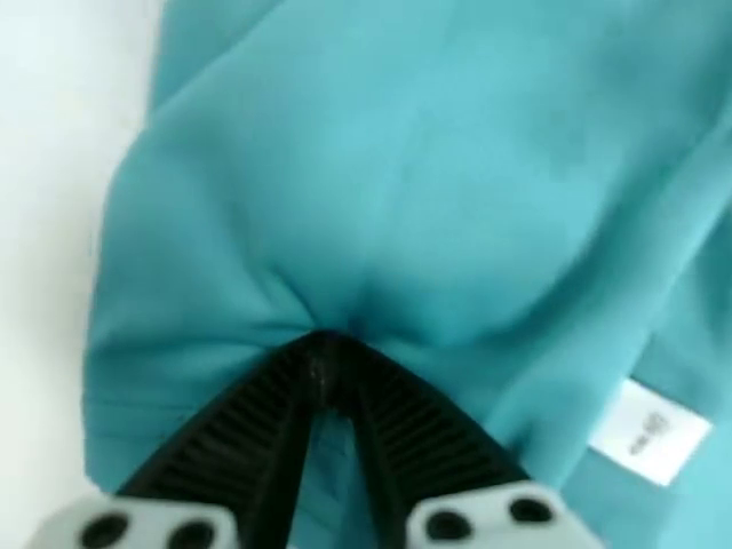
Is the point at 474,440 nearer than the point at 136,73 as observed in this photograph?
Yes

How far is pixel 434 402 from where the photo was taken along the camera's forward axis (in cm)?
10.4

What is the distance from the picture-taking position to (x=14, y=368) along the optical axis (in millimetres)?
142

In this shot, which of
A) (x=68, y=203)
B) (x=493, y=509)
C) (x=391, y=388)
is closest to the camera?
(x=493, y=509)

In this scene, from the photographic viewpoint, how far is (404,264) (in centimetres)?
11.8

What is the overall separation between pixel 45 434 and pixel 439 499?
0.12 m

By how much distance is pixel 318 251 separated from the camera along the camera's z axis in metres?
0.12

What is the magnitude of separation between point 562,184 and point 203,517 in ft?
0.32

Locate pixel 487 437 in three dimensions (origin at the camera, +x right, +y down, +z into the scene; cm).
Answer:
(2.2, 3.0, 9.4)

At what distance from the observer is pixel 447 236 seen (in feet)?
0.38

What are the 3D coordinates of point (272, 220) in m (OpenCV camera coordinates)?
(-0.021, -0.012, 0.117)

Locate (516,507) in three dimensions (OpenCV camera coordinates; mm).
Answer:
(23, 35, 78)

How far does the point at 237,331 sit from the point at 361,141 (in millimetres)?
53

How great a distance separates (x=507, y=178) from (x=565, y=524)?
0.07 m

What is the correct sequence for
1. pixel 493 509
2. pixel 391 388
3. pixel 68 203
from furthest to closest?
pixel 68 203 > pixel 391 388 > pixel 493 509

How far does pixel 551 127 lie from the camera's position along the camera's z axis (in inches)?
4.53

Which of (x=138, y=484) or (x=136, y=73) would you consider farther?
(x=136, y=73)

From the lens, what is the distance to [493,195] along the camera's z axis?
0.12 m

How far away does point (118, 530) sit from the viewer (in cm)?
7.3

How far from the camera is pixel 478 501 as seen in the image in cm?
7.7

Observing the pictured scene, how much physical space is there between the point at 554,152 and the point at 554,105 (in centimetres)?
1.0

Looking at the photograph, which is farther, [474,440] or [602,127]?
[602,127]
